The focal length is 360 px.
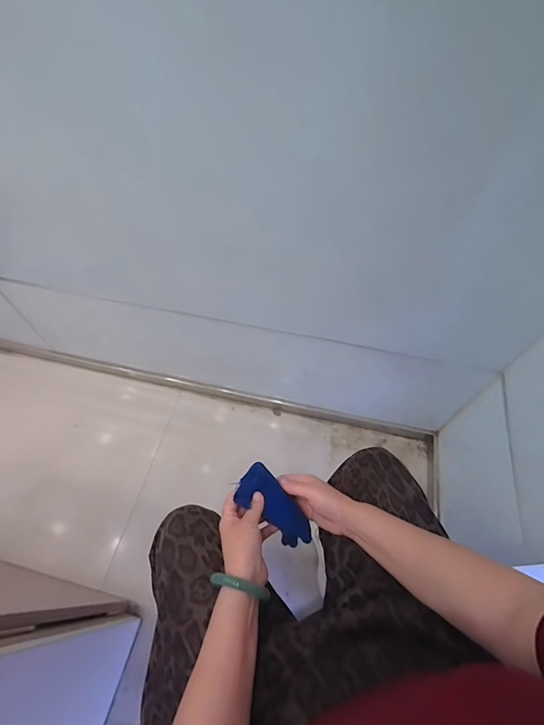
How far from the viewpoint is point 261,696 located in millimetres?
370

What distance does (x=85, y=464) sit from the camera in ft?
3.337

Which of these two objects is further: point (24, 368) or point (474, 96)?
point (24, 368)

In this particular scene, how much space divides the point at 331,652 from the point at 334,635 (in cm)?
1.8

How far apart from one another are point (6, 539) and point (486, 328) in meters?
1.233

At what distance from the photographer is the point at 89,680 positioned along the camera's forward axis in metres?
0.877

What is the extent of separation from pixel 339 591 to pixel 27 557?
31.96 inches

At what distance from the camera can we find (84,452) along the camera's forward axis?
1028mm

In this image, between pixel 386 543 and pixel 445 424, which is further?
pixel 445 424

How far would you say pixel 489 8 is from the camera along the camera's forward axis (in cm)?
42.5

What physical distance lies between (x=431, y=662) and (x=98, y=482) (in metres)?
0.911

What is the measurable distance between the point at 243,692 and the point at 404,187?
0.862 m

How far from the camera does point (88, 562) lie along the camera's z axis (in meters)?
0.885

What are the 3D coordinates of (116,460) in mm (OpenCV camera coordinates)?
(-451, 286, 1044)

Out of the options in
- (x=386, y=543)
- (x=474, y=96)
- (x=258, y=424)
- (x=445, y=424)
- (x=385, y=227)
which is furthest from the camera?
(x=258, y=424)

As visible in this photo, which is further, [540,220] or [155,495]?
[155,495]

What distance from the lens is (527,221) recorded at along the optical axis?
22.20 inches

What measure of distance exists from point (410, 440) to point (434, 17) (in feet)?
2.929

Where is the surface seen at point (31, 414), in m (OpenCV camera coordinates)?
(-0.690, 0.149, 1.029)

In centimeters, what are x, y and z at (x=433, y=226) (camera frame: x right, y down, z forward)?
(34.0, -28.6, 75.5)

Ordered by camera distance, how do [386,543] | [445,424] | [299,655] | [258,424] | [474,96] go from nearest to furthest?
[299,655], [386,543], [474,96], [445,424], [258,424]

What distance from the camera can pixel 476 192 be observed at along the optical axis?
2.048 ft

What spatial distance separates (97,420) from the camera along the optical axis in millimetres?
1063
